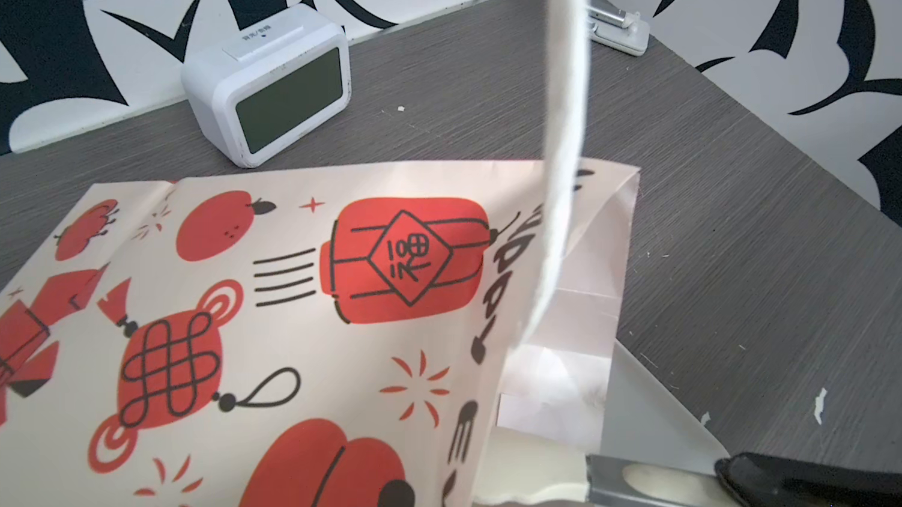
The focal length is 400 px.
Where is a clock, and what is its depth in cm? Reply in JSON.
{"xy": [265, 83], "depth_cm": 31.4}
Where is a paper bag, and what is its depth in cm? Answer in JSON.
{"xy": [141, 496], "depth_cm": 13.6}
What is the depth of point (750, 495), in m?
0.131
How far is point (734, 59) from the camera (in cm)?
55.6
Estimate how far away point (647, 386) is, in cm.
31.9
